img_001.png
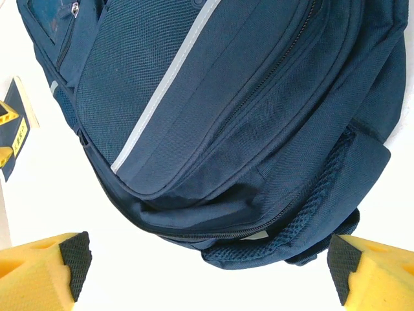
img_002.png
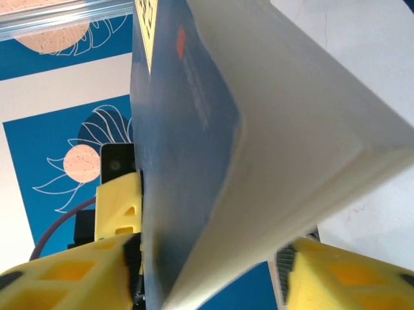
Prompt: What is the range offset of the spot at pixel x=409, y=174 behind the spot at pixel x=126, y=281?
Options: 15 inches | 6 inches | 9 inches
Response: 9 inches

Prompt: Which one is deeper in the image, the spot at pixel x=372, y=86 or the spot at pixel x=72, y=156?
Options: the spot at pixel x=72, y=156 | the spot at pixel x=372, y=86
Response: the spot at pixel x=72, y=156

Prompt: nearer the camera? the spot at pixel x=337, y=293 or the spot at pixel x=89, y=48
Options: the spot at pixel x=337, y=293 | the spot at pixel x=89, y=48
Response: the spot at pixel x=337, y=293

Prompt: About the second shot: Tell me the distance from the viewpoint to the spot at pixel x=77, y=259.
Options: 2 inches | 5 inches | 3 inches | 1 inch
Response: 3 inches

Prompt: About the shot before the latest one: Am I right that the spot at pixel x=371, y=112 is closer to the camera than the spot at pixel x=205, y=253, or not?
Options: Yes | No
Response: Yes

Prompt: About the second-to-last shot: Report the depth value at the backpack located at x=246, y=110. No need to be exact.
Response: 7 inches

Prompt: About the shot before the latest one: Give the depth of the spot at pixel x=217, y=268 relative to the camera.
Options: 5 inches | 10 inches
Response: 10 inches

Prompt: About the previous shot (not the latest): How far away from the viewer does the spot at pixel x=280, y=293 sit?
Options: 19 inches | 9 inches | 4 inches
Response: 9 inches

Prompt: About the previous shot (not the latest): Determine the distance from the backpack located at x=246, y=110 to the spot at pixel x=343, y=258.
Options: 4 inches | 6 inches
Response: 4 inches

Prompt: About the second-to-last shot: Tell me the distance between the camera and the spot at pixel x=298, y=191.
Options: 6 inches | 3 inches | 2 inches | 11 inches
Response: 6 inches

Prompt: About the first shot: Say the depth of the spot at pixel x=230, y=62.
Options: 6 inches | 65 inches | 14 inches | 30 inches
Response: 6 inches

